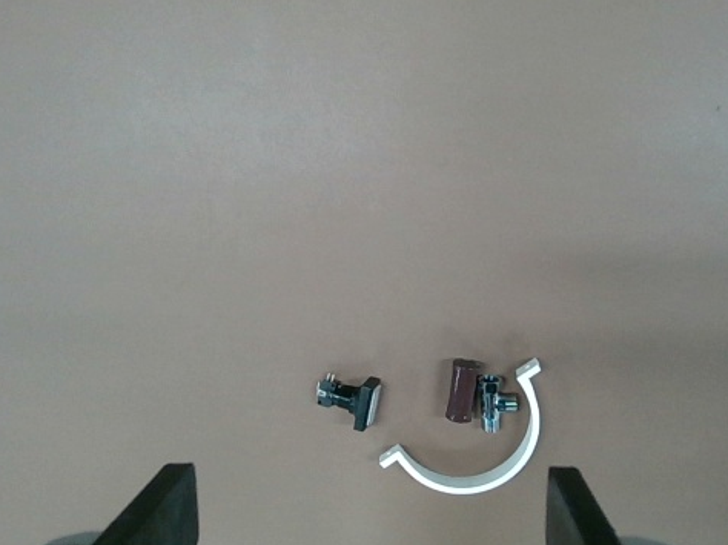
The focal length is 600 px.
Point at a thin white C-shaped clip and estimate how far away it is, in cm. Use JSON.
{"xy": [484, 482], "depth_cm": 63.4}
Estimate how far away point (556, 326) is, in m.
0.618
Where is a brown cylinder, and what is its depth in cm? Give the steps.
Pixel: (463, 369)
Edges: (459, 421), (468, 360)
Span in pixels = sqrt((468 - 459)^2 + (421 - 360)^2) = 62 px
Physical span ≈ 6.4 cm
Depth = focal length * physical span / span in pixels = 600 * 6.4 / 62 = 61.9 cm
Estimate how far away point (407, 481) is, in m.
0.655
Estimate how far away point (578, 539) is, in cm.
12.3
